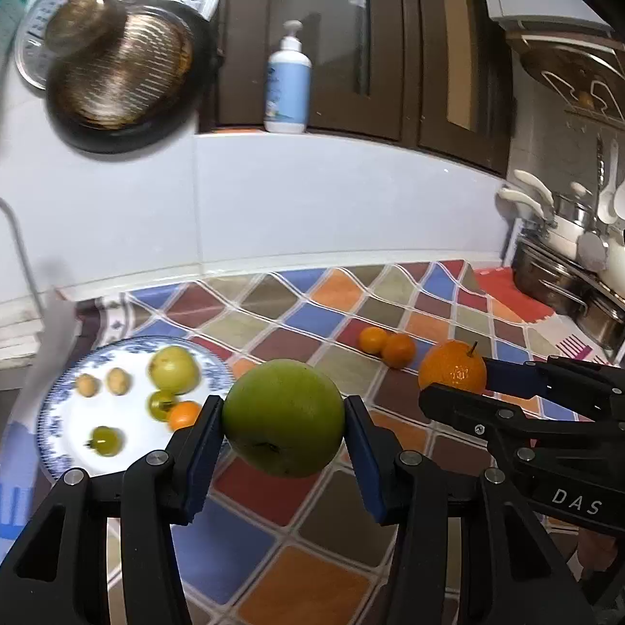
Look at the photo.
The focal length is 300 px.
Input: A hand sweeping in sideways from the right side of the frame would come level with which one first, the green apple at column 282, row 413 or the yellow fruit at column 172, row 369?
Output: the green apple
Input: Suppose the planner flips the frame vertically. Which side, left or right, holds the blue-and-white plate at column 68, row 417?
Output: left
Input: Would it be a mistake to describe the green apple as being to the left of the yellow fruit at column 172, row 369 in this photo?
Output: yes
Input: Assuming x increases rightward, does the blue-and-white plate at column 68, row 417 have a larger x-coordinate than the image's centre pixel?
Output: no
